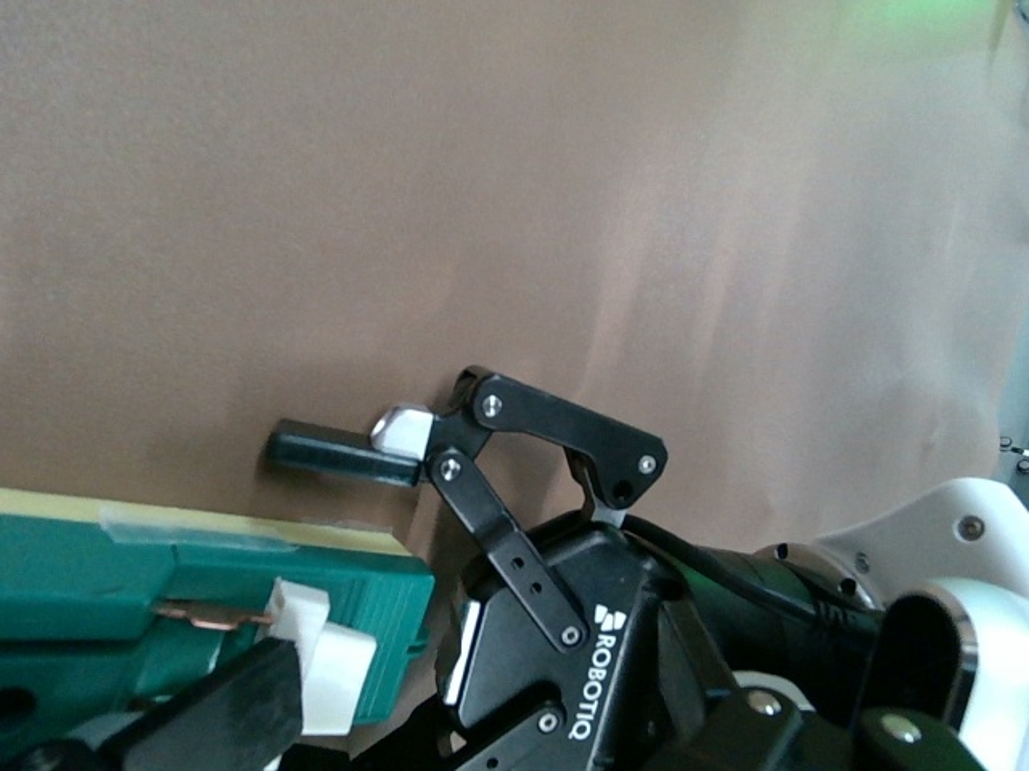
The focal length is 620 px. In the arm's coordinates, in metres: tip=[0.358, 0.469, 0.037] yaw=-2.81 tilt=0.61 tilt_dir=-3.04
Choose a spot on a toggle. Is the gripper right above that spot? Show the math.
Toggle: at (332, 651)
Spot straight below the gripper: (477, 614)
Error right in the image: about -0.039 m
Error up in the image: about 0.007 m (measured in the arm's xy plane; from this camera angle, the point appears below the landing spot)
Image right, in the arm's axes = (cos(yaw), sin(yaw)) = (cos(-2.81), sin(-2.81)) = (-0.946, -0.326)
Image up, in the arm's axes = (-sin(yaw), cos(yaw)) = (0.326, -0.946)
Move = error right * image right + error up * image up = -0.039 * (-0.946, -0.326) + 0.007 * (0.326, -0.946) = (0.039, 0.006) m
Goal = tip + move = (0.358, 0.469) + (0.039, 0.006) = (0.397, 0.475) m
Length of the move = sqrt(0.039^2 + 0.006^2) = 0.039 m
Lined up (within 0.02 m)? 0.039 >= 0.02, so no
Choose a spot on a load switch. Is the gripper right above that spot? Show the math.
Load switch: at (216, 615)
Spot straight below the gripper: (477, 614)
Error right in the image: about -0.060 m
Error up in the image: about 0.021 m
Image right, in the arm's axes = (cos(yaw), sin(yaw)) = (cos(-2.81), sin(-2.81)) = (-0.946, -0.326)
Image up, in the arm's axes = (-sin(yaw), cos(yaw)) = (0.326, -0.946)
Move = error right * image right + error up * image up = -0.060 * (-0.946, -0.326) + 0.021 * (0.326, -0.946) = (0.064, 0.000) m
Goal = tip + move = (0.358, 0.469) + (0.064, 0.000) = (0.422, 0.469) m
Length of the move = sqrt(0.064^2 + 0.000^2) = 0.064 m
Lined up (within 0.02 m)? 0.064 >= 0.02, so no
